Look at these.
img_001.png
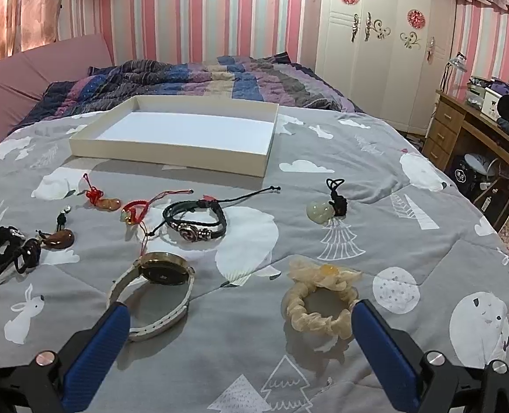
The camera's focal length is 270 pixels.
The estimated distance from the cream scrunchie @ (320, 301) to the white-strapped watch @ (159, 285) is 13.8 cm.
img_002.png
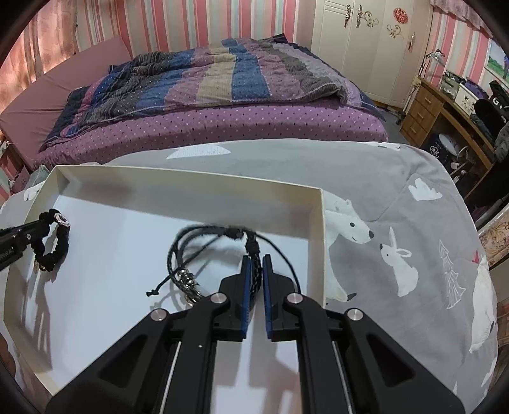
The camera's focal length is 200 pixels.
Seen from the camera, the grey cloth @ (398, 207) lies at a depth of 16.9 cm.
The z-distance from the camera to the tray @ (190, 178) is 14.6 cm.
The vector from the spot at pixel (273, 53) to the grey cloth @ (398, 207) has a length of 161.4 cm.
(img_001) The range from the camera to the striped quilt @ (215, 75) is 171.1 cm.
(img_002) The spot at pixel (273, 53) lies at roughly 120.1 cm from the camera.
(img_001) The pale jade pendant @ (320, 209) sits 30.9 cm from the camera.
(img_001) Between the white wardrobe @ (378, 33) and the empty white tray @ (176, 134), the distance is 260.1 cm.
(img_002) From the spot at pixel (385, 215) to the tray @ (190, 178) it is 18.2 cm.
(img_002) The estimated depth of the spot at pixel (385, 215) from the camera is 16.3 cm.
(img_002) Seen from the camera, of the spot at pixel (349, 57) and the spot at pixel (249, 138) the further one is the spot at pixel (349, 57).
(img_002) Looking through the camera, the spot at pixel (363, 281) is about 13.1 cm away.
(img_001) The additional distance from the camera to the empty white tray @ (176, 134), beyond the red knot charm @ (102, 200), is 16.0 cm.
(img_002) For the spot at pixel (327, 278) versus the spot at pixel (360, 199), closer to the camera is the spot at pixel (327, 278).
